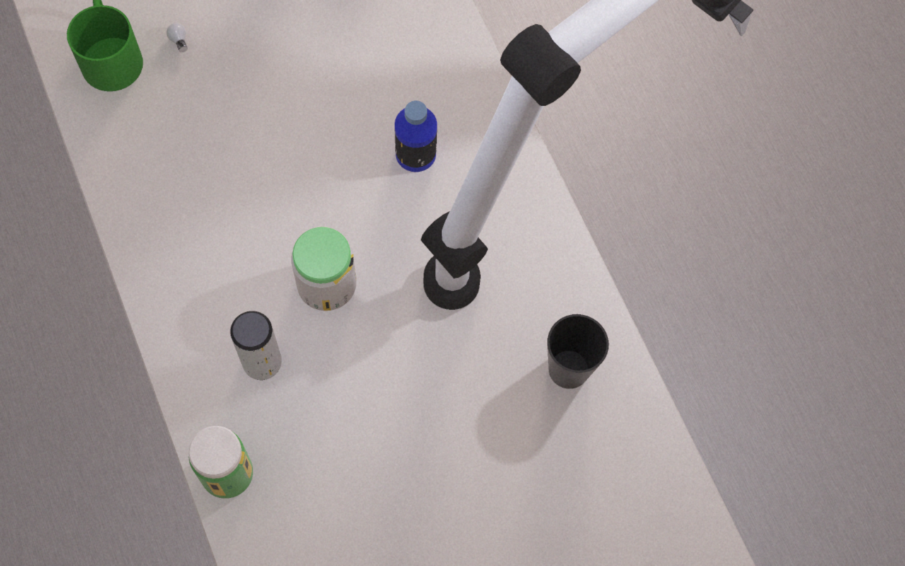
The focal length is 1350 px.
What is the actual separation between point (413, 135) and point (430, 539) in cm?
53.9

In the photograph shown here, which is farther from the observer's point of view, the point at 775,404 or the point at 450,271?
the point at 775,404

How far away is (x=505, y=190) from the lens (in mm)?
1918

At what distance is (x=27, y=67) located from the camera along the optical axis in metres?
3.000

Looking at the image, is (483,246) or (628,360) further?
(628,360)

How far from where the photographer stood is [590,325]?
174.5 centimetres

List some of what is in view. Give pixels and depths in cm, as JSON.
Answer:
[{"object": "can", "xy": [256, 344], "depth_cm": 168.5}, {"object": "jar", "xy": [324, 269], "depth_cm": 174.5}]

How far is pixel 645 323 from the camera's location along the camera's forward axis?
2.820 metres

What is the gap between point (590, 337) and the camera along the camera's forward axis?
177.1cm

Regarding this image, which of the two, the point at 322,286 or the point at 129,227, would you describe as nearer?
the point at 322,286

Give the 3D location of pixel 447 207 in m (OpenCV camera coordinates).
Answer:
(-0.006, -0.106, 1.906)

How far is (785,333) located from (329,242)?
1.374m

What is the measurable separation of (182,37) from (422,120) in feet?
1.348

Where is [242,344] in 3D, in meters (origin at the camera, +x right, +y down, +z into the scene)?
(-0.263, 0.077, 1.685)

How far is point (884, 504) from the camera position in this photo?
8.844 feet

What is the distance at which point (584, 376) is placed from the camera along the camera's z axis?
1.735 meters

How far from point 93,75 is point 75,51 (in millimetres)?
49

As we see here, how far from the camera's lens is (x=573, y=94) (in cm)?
301.1
